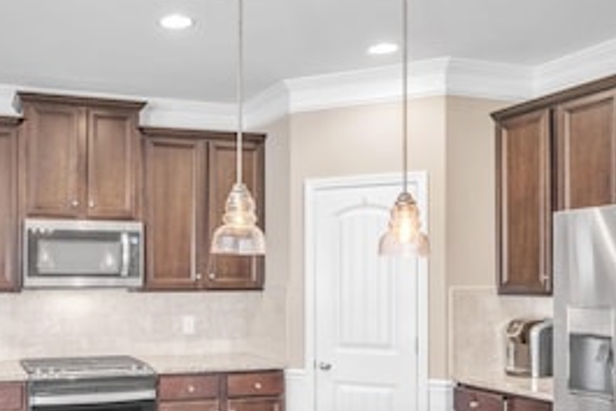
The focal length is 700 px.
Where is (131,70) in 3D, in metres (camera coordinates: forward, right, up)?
(4.24, -1.07, 0.80)

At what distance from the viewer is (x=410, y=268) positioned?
13.9 feet

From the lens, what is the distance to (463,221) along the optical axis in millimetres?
4380

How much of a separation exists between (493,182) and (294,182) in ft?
3.82

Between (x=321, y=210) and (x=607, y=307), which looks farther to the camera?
(x=321, y=210)

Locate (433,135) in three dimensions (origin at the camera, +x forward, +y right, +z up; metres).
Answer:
(4.38, 0.69, 0.38)

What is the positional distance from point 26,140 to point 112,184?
596 millimetres

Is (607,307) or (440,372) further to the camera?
(440,372)

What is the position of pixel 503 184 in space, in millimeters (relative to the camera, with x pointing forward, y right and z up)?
(4422, 1086, 94)

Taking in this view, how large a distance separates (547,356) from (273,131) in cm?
218

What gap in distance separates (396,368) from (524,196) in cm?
119

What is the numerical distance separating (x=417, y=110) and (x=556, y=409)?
1.90 m

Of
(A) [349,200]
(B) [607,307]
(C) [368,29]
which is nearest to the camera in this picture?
(B) [607,307]

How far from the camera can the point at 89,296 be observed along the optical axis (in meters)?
4.58

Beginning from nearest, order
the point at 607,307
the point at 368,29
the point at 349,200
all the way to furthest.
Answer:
1. the point at 607,307
2. the point at 368,29
3. the point at 349,200

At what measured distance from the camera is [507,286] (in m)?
4.31

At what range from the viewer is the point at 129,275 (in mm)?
4345

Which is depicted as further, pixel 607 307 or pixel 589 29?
pixel 589 29

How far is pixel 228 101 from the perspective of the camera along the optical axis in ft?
16.4

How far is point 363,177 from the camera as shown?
4418 mm

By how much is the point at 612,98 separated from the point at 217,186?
230 cm

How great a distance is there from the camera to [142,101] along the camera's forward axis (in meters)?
4.72

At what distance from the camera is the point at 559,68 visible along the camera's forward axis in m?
4.55
